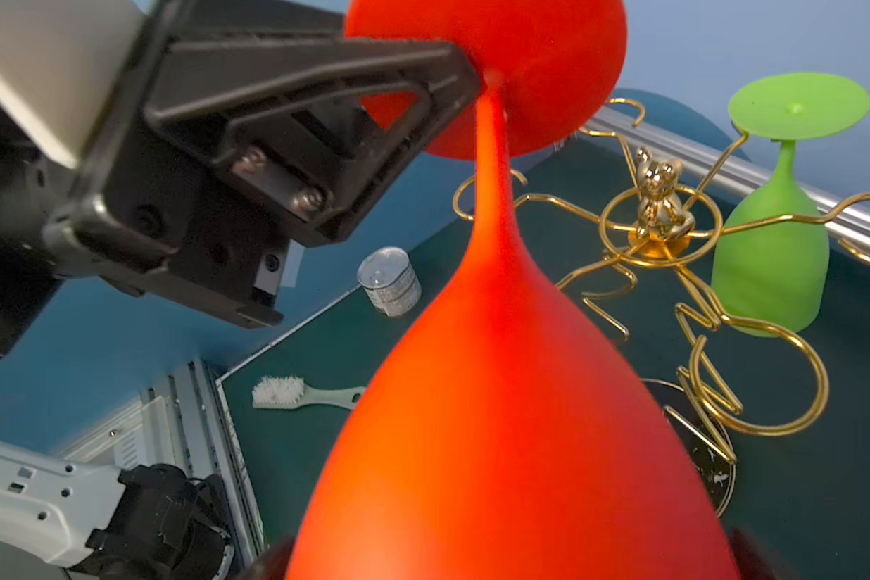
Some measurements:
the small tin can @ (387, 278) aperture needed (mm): 70
